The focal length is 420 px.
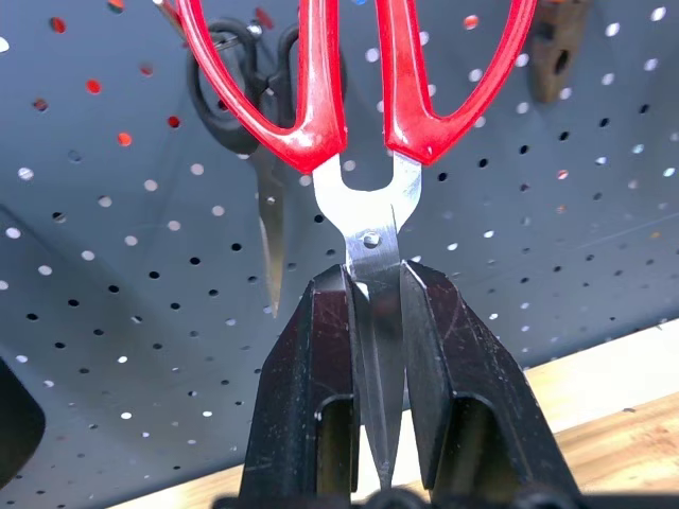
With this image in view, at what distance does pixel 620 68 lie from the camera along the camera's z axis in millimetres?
218

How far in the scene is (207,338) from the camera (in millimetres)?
262

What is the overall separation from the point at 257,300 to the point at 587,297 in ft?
0.780

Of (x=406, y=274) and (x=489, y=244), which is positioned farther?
(x=489, y=244)

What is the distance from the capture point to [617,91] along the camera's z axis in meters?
0.225

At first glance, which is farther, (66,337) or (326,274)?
(66,337)

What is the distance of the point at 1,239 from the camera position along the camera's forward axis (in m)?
0.207

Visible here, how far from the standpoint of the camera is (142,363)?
26.4cm

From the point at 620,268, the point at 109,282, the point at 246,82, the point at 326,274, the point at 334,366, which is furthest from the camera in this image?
the point at 620,268

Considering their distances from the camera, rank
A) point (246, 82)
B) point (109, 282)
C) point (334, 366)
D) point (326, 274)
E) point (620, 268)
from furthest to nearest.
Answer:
point (620, 268), point (109, 282), point (246, 82), point (326, 274), point (334, 366)

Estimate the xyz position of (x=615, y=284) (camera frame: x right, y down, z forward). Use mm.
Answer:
(203, 20, 304)

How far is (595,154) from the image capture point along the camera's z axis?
0.244 meters

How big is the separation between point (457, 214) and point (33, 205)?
0.225 meters

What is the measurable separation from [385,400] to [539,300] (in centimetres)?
23.5

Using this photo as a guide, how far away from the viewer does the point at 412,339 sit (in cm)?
8.8

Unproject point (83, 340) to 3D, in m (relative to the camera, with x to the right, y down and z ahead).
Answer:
(-0.153, 0.050, 0.247)

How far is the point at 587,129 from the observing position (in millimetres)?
235

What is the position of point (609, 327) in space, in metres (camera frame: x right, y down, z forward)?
(0.212, 0.055, 0.325)

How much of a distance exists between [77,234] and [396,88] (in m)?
0.188

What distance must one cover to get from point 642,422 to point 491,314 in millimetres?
119

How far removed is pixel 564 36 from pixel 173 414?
0.324 meters

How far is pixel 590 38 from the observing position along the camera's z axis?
207 millimetres

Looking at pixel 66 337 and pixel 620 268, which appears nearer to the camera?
pixel 66 337
